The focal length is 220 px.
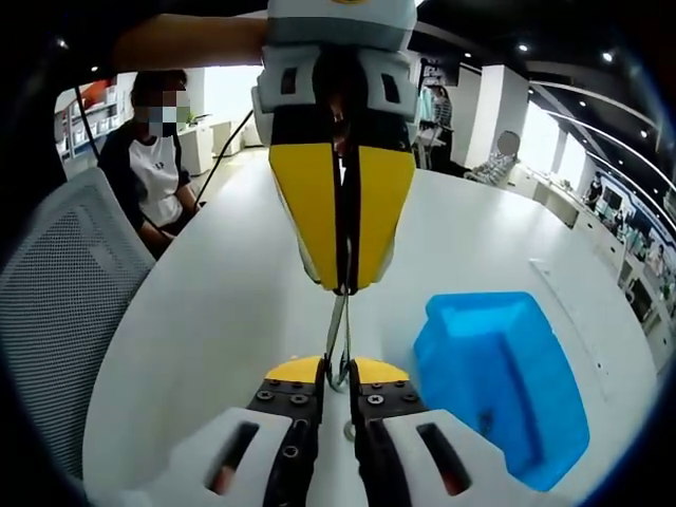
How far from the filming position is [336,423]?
4.53 inches

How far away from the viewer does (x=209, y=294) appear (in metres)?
0.187

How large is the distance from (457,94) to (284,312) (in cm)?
449.1

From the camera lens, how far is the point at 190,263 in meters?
0.217

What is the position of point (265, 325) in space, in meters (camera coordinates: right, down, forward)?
(-0.061, 0.056, 0.171)

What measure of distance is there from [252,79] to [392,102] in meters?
4.475

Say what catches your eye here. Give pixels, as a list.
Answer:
- tweezers (338, 333)

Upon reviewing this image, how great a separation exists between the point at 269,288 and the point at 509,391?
0.242m

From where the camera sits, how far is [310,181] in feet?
0.210

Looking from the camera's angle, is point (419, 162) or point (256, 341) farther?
point (419, 162)

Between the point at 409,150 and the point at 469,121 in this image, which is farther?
the point at 469,121

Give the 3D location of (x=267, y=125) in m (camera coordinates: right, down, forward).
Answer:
(-0.027, -0.051, 0.071)

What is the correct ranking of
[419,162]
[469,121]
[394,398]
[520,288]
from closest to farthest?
[394,398] < [520,288] < [419,162] < [469,121]

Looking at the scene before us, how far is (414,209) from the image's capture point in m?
0.375

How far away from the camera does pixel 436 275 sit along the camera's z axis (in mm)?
241

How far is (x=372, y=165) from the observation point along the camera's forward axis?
6.7 centimetres

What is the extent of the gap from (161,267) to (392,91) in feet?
0.925

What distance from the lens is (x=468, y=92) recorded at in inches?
106.11
